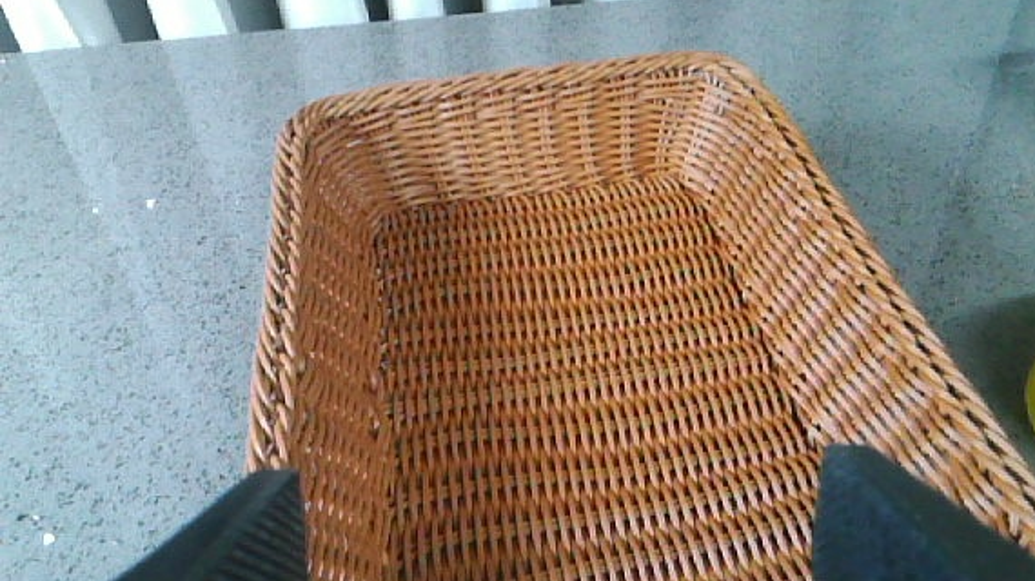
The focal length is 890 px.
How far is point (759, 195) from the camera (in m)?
0.421
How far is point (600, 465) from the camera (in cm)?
34.5
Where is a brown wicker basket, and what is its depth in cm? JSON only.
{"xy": [583, 309], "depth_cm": 41.0}
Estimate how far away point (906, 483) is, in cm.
9.7
